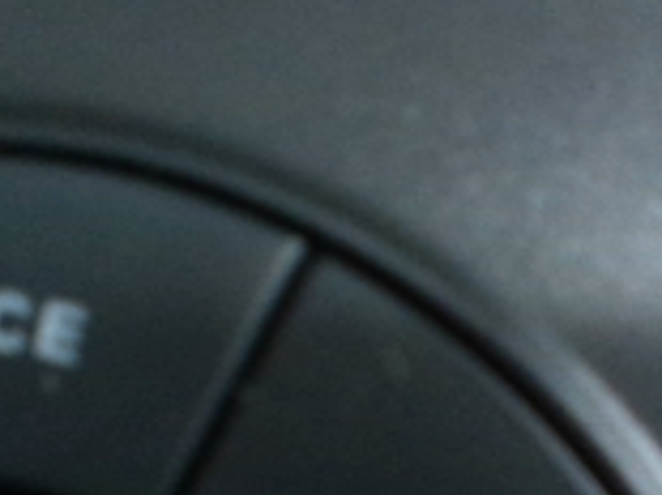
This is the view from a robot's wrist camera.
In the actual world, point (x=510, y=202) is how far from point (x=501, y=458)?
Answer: Approximately 1.0 cm
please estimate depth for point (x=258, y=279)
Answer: Approximately 5.2 cm
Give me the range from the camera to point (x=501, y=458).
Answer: Approximately 4.9 cm
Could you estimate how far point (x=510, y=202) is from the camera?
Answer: Approximately 5.3 cm
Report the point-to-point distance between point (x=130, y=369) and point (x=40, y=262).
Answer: Approximately 0.6 cm
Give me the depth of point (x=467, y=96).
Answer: Approximately 5.4 cm
